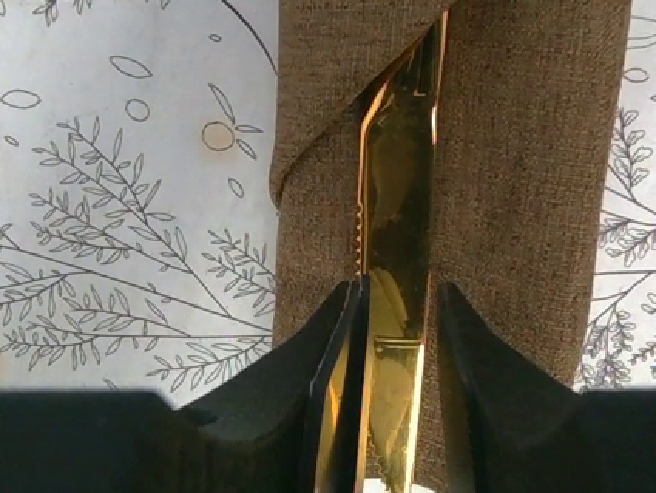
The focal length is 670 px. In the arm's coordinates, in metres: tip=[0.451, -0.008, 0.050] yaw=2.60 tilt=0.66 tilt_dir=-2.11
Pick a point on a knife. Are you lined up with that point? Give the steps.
Knife: pixel (400, 198)
Where the gripper would land if it went straight down: (400, 260)
Offset right in the picture ~ 0.000 m
Offset up in the picture ~ 0.015 m
Picture right, in the arm's axes = (cos(yaw), sin(yaw)) = (cos(2.60), sin(2.60)) = (-0.857, 0.516)
Picture up, in the arm's axes = (-sin(yaw), cos(yaw)) = (-0.516, -0.857)
Move = offset right * picture right + offset up * picture up = 0.000 * (-0.857, 0.516) + 0.015 * (-0.516, -0.857) = (-0.008, -0.013) m
Goal = tip + move = (0.451, -0.008) + (-0.008, -0.013) = (0.443, -0.021) m
Distance to move = sqrt((-0.008)**2 + (-0.013)**2) = 0.015 m
Lined up (within 0.02 m)? 0.015 < 0.02, so yes
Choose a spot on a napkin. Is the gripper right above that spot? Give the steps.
Napkin: pixel (524, 59)
Where the gripper would land if it went straight down: (400, 260)
Offset right in the picture ~ 0.029 m
Offset up in the picture ~ 0.050 m
Picture right, in the arm's axes = (cos(yaw), sin(yaw)) = (cos(2.60), sin(2.60)) = (-0.857, 0.516)
Picture up, in the arm's axes = (-sin(yaw), cos(yaw)) = (-0.516, -0.857)
Move = offset right * picture right + offset up * picture up = 0.029 * (-0.857, 0.516) + 0.050 * (-0.516, -0.857) = (-0.051, -0.028) m
Goal = tip + move = (0.451, -0.008) + (-0.051, -0.028) = (0.400, -0.036) m
Distance to move = sqrt((-0.051)**2 + (-0.028)**2) = 0.058 m
Lined up (within 0.02 m)? 0.058 >= 0.02, so no
